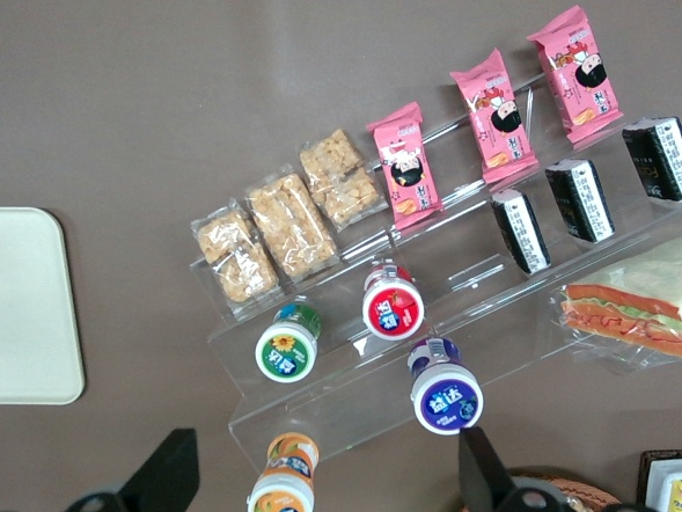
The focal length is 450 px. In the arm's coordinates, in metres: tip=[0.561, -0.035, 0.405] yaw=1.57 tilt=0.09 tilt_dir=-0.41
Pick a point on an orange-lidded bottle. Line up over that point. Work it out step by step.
Orange-lidded bottle: at (283, 492)
Spot straight below the gripper: (365, 256)
Error right in the image ~ -0.067 m
Error up in the image ~ -0.168 m
Image right, in the arm's axes = (cos(yaw), sin(yaw)) = (cos(1.57), sin(1.57)) = (0.001, 1.000)
Image up, in the arm's axes = (-sin(yaw), cos(yaw)) = (-1.000, 0.001)
Move = error right * image right + error up * image up = -0.067 * (0.001, 1.000) + (-0.168) * (-1.000, 0.001) = (0.168, -0.067) m
Target = tip + move = (0.561, -0.035) + (0.168, -0.067) = (0.729, -0.102) m
Length of the move = sqrt(0.168**2 + (-0.067)**2) = 0.181 m
Lined up to begin with (within 0.02 m)? 0.181 >= 0.02, so no
